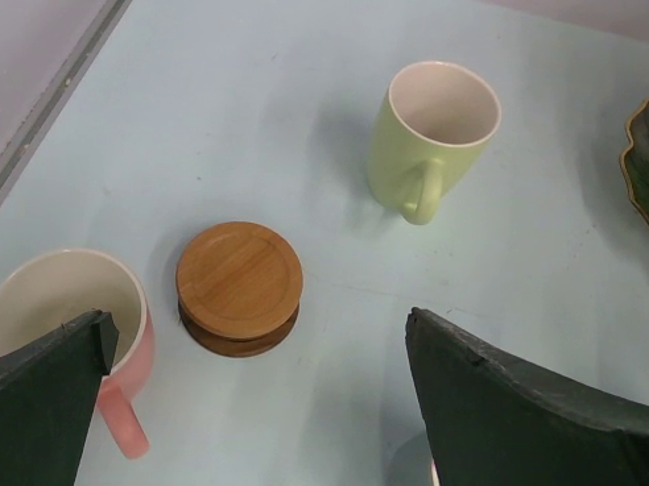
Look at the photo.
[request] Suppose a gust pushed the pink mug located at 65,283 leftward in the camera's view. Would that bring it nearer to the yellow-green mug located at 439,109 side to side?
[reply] No.
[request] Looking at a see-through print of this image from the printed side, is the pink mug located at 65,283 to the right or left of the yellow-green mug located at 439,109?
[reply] Left.
